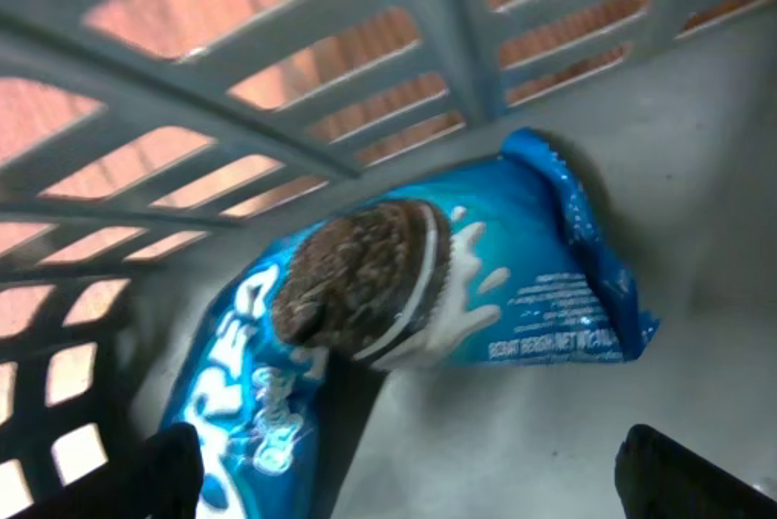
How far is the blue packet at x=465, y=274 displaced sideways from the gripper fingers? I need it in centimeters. Right by 1.3 centimeters
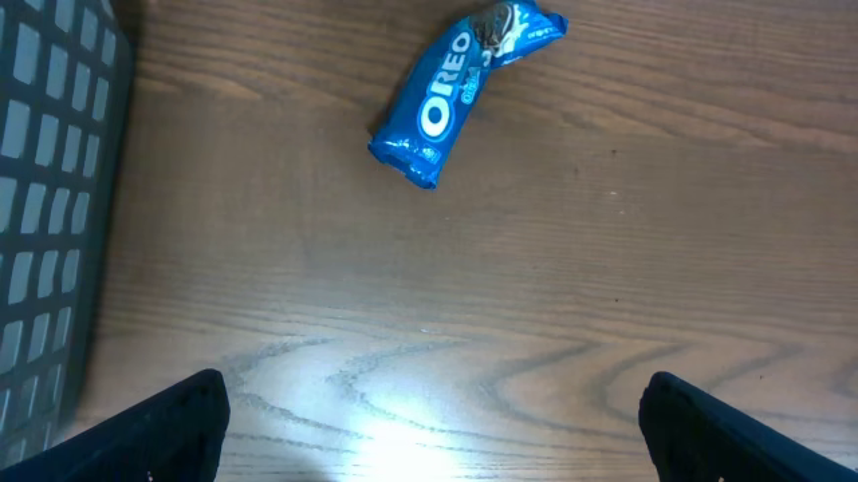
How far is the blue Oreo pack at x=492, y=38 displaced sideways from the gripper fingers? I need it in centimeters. Right by 4.4 centimeters
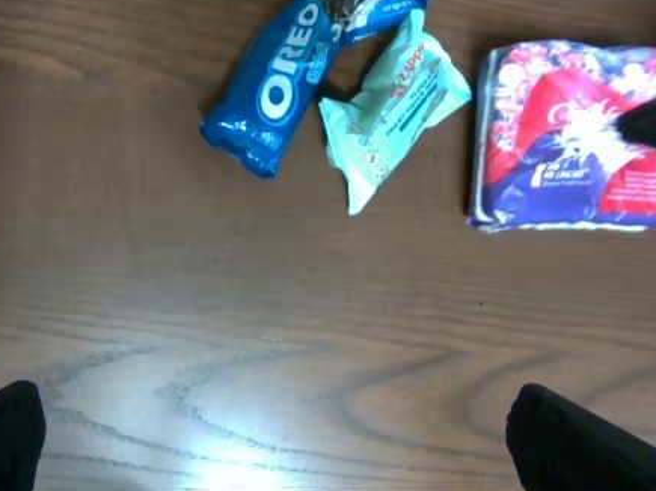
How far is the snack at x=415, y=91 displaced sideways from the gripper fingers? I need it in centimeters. Right by 9.1 centimeters
